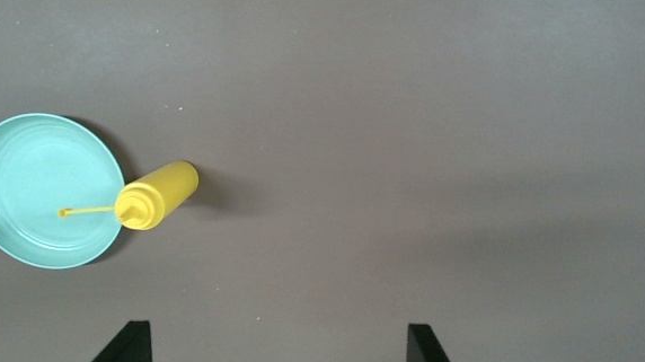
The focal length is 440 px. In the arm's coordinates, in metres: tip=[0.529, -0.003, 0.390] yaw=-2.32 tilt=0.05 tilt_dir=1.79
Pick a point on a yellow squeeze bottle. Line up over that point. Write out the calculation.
Yellow squeeze bottle: at (153, 195)
Spot straight below the gripper: (310, 172)
Gap right in the image: about -0.146 m
Gap up in the image: about 0.002 m
Image right, in the arm's axes = (cos(yaw), sin(yaw)) = (cos(-2.32), sin(-2.32)) = (-0.681, -0.732)
Image up, in the arm's axes = (-sin(yaw), cos(yaw)) = (0.732, -0.681)
Move = gap right * image right + gap up * image up = -0.146 * (-0.681, -0.732) + 0.002 * (0.732, -0.681) = (0.101, 0.106) m
Goal = tip + move = (0.529, -0.003) + (0.101, 0.106) = (0.630, 0.103) m
Length of the move = sqrt(0.101^2 + 0.106^2) = 0.146 m
Lined up already (within 0.02 m)? 0.146 >= 0.02, so no
